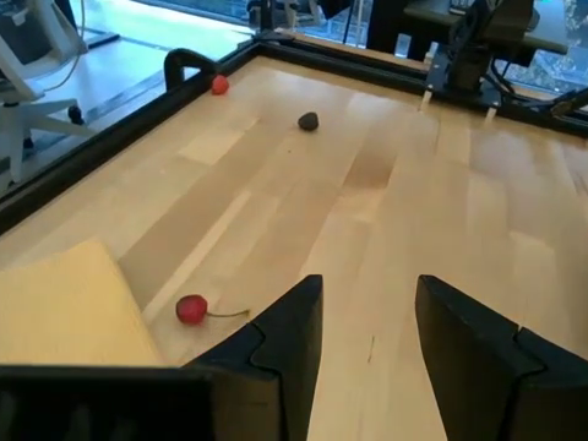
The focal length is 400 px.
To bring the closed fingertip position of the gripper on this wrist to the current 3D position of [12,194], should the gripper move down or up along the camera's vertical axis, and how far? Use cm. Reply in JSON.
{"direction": "up", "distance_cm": 4.3}

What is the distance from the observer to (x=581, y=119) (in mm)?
609

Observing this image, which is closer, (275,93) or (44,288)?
(44,288)

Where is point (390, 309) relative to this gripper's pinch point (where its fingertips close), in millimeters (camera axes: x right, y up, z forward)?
(60, -53, 211)

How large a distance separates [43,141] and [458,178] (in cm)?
205.2

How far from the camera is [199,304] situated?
0.289 metres

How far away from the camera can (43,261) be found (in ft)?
0.997

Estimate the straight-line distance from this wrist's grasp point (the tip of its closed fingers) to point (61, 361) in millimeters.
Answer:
223

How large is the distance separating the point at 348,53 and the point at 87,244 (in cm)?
59.6

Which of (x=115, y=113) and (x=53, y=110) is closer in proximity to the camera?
(x=53, y=110)

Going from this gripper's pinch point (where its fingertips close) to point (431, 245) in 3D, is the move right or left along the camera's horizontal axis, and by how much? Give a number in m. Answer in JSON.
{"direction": "right", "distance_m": 0.117}

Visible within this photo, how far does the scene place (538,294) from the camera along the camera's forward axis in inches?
13.51

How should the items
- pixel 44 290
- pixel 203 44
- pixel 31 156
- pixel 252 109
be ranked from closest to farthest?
pixel 44 290 < pixel 252 109 < pixel 31 156 < pixel 203 44

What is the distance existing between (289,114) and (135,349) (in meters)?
0.391

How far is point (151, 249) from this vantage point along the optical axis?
1.146 feet

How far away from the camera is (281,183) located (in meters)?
0.437

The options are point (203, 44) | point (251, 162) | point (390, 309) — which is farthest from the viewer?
point (203, 44)

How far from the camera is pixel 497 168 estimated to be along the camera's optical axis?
0.504 metres

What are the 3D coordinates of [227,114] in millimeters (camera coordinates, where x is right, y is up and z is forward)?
(-88, 142, 544)

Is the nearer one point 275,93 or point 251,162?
point 251,162

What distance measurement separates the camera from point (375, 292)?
33.2cm

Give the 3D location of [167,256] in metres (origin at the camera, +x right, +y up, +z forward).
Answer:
(-0.106, -0.031, 0.344)

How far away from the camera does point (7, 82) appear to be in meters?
1.496

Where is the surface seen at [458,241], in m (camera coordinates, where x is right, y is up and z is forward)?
(0.167, -0.022, 0.389)

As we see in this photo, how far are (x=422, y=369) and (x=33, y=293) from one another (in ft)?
0.905

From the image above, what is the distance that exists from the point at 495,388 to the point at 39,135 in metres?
2.347

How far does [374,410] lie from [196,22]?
3.850 m
